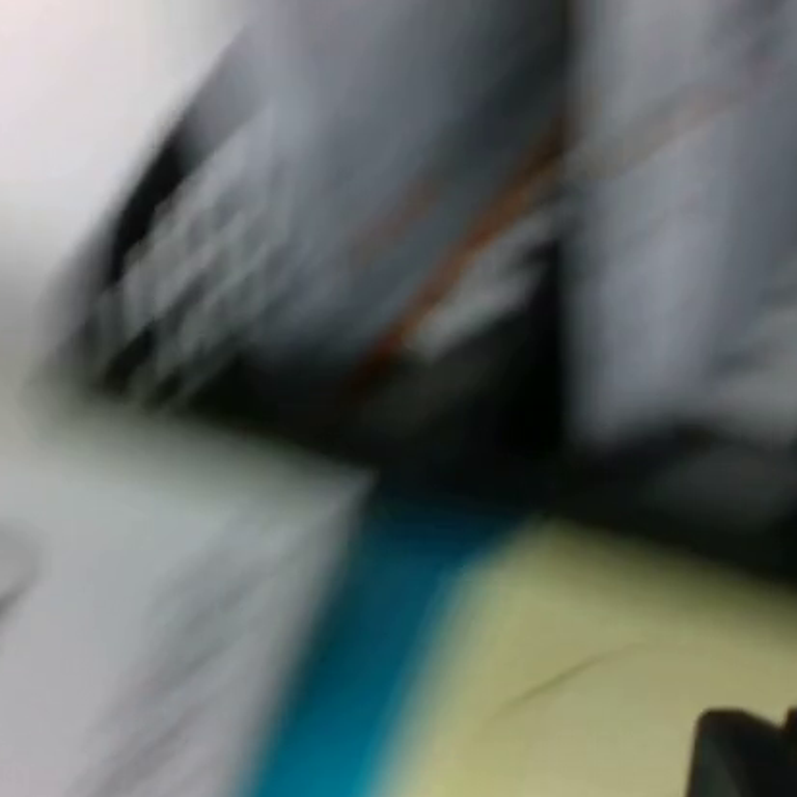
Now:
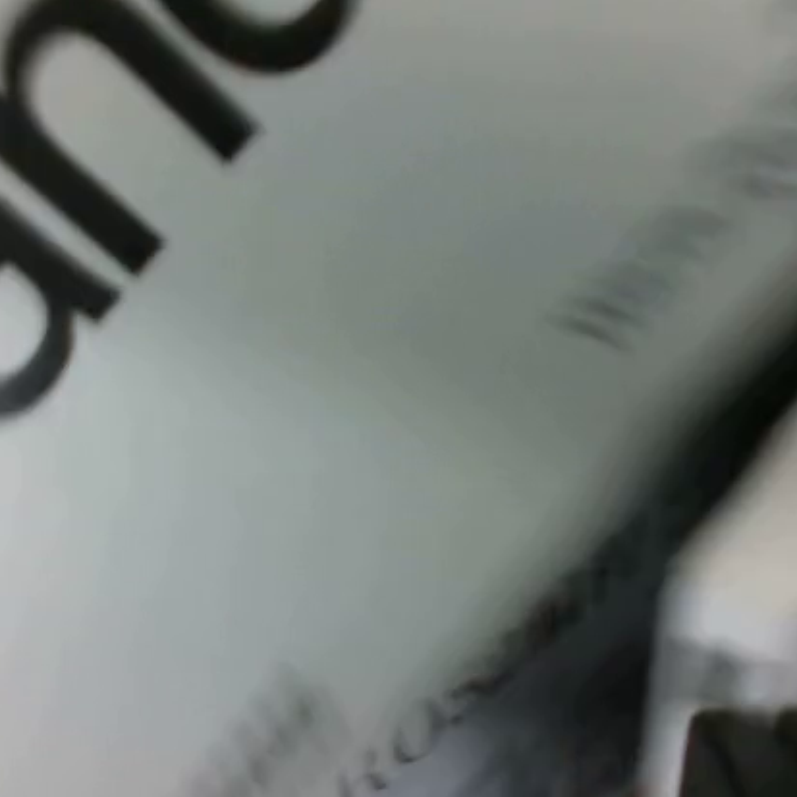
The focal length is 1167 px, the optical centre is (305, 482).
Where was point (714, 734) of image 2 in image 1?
on the gripper
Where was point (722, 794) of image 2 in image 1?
on the gripper
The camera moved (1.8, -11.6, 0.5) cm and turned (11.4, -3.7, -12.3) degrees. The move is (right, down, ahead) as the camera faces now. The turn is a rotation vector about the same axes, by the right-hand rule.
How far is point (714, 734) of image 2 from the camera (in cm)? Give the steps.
Same point in image 1: it moves with the camera, so can't triangulate
Estimated depth ≈ 10.9 cm
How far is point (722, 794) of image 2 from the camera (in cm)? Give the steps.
Same point in image 1: it moves with the camera, so can't triangulate
Estimated depth ≈ 10.1 cm
